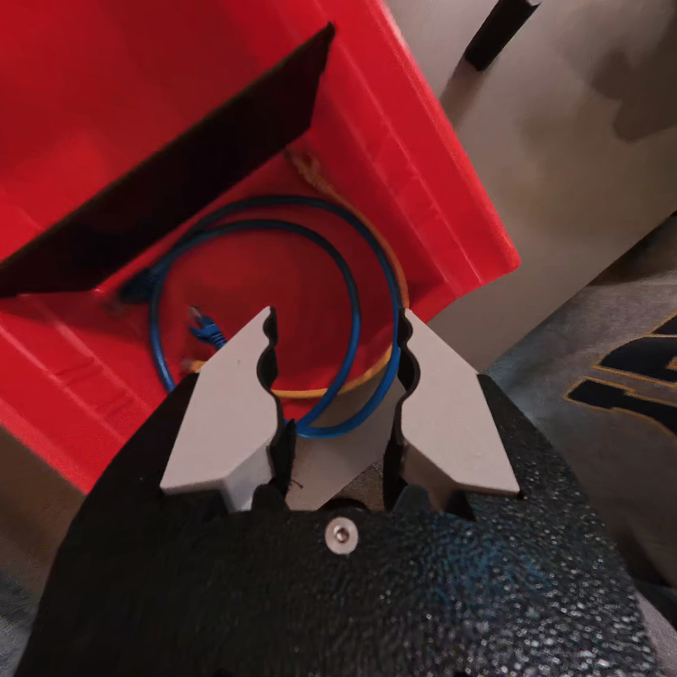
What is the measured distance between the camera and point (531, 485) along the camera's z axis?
62mm

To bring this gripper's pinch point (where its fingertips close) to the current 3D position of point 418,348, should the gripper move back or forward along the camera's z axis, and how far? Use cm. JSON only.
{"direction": "back", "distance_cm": 4.9}

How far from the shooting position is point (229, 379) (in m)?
0.09

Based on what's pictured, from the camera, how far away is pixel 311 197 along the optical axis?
201mm

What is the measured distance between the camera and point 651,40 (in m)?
0.23

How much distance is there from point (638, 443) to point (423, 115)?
0.866 ft

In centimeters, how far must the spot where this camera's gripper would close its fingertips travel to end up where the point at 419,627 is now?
12.6

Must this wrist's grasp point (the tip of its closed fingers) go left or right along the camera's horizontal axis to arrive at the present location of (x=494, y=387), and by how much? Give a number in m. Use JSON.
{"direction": "right", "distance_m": 0.048}

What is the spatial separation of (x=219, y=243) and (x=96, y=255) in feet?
0.23

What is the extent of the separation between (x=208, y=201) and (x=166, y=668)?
0.22 meters

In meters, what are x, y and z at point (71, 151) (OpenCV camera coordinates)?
(-0.171, -0.120, 0.182)

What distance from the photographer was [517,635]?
40mm

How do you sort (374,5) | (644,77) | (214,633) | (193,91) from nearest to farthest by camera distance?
(214,633) → (374,5) → (193,91) → (644,77)

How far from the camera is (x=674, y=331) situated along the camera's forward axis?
0.669 feet

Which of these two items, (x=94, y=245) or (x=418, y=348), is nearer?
(x=418, y=348)

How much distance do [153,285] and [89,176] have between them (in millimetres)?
78

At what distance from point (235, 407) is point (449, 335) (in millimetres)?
210

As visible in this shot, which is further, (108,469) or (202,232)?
(202,232)

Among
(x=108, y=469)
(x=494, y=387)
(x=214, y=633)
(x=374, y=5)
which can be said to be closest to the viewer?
(x=214, y=633)

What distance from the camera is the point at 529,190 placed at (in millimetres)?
238

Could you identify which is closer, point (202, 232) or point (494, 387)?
point (494, 387)

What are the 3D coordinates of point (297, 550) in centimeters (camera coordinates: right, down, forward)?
(-0.7, 3.6, 4.8)

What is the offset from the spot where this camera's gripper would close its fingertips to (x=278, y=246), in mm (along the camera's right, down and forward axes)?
(-45, -53, 60)

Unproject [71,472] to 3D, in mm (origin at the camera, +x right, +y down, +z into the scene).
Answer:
(-111, 56, 118)

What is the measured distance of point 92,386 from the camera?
0.484ft

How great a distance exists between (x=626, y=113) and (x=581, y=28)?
3.02 inches

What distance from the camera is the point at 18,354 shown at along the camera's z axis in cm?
12.6
